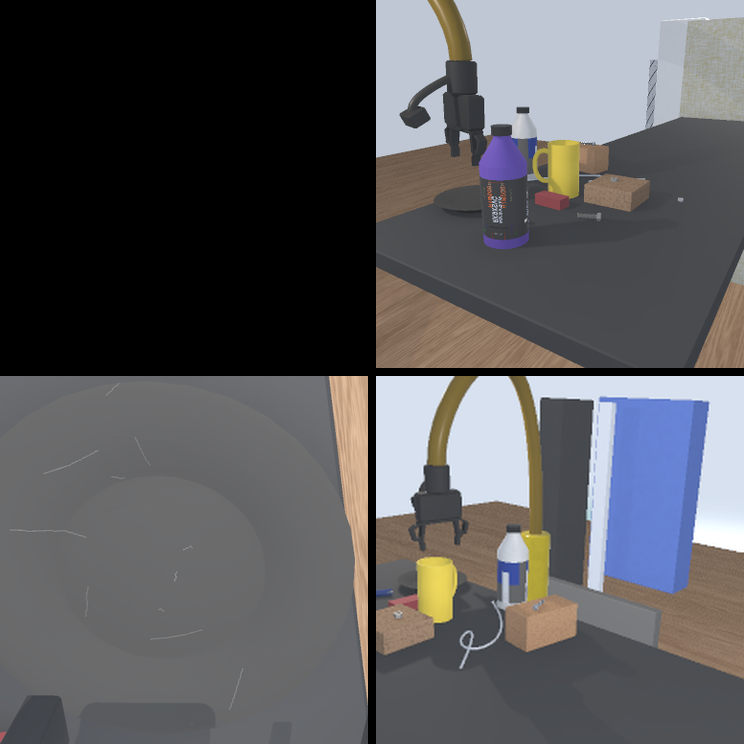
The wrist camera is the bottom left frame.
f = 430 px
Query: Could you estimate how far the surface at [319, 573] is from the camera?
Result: about 16.8 cm
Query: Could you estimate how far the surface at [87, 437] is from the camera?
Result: about 15.0 cm
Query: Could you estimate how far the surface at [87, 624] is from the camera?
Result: about 19.4 cm
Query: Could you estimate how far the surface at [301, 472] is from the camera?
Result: about 14.8 cm
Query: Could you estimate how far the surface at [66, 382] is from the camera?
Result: about 15.5 cm
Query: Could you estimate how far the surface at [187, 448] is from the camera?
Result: about 15.2 cm
